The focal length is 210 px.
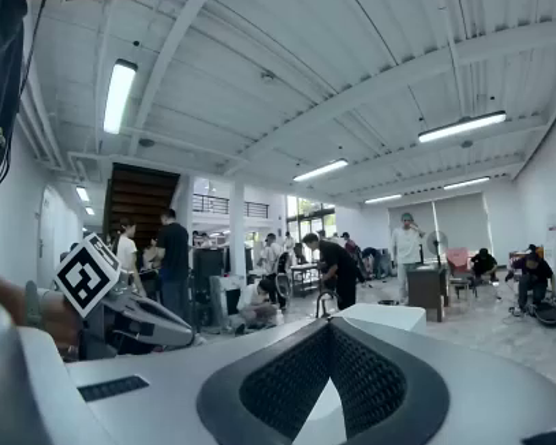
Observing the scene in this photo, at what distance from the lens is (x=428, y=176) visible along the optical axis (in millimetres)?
4032

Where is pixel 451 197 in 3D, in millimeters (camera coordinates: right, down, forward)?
(4375, -657, 4052)

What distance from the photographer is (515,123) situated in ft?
5.166

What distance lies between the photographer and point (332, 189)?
4.973 m

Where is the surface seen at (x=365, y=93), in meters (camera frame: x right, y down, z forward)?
(0.829, -1.345, 1.775)

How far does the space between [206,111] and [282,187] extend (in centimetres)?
258.9

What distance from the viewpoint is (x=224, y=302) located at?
333.4cm

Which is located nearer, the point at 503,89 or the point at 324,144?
the point at 503,89

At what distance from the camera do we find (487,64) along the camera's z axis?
1075 millimetres

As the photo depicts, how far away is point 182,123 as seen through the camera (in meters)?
2.606

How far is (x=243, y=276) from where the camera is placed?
3679mm

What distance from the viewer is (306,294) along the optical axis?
4.889 m

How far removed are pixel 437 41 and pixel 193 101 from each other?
2591 mm

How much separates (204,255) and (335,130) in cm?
317.4

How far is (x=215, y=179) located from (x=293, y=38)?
112.42 inches

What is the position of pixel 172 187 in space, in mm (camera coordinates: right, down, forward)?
(-2165, -687, 4211)

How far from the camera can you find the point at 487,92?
1.396m

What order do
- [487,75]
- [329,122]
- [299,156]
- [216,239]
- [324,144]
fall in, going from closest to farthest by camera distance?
1. [487,75]
2. [329,122]
3. [324,144]
4. [299,156]
5. [216,239]

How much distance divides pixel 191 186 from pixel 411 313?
394.3cm

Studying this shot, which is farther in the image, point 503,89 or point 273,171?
point 273,171

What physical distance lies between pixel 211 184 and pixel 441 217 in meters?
5.915

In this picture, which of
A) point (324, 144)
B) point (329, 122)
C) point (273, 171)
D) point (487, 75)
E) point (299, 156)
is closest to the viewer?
point (487, 75)

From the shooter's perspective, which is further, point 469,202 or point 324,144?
point 469,202
